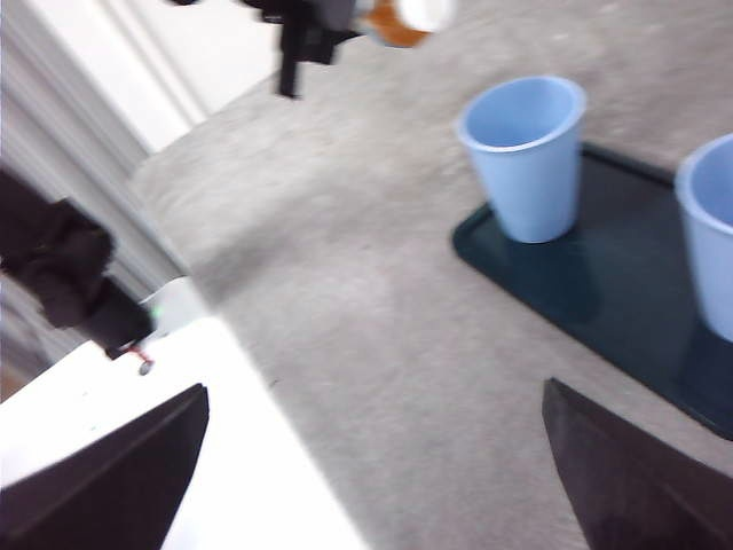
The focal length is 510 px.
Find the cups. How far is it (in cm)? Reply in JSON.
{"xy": [527, 155], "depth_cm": 34.3}
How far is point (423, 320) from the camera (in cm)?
42.0
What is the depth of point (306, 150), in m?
0.665
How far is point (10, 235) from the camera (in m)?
0.406
